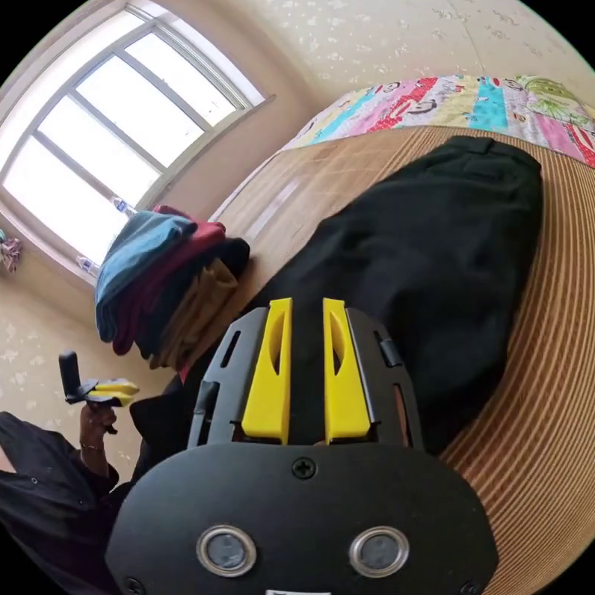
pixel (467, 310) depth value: 15.7 cm
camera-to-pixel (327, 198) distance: 43.1 cm
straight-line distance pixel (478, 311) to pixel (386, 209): 21.0 cm
